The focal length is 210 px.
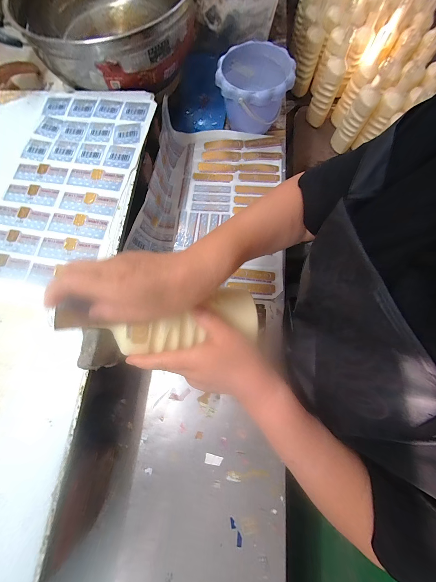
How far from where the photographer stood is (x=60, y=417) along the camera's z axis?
0.891 ft

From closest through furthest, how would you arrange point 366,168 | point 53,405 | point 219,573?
point 366,168 → point 53,405 → point 219,573

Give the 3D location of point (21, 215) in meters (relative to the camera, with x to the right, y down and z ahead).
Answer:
(-0.318, -0.122, 0.345)

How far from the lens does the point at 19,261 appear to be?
1.061 feet

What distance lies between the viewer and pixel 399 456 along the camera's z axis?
190mm

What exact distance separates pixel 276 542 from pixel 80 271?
46.4cm

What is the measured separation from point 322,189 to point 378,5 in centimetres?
106.2

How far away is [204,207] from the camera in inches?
18.86

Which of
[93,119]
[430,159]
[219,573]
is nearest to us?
[430,159]

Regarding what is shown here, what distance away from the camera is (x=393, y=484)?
0.199 meters

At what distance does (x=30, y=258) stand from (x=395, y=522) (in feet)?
1.747

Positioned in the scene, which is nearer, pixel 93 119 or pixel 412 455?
pixel 412 455

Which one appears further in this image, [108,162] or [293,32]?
[293,32]

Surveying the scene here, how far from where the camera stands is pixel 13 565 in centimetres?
23.6

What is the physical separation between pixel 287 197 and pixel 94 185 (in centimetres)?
30.3

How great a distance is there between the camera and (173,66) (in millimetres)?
403

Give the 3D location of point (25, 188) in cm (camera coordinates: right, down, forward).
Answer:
(-32.0, -17.0, 35.5)

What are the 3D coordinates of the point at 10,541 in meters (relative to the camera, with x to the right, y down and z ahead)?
(-0.234, 0.283, 0.241)

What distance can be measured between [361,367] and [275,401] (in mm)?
98

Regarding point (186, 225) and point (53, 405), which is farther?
point (186, 225)

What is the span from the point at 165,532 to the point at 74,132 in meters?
0.681

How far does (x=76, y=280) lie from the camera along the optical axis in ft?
0.596

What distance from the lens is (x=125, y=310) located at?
206 mm
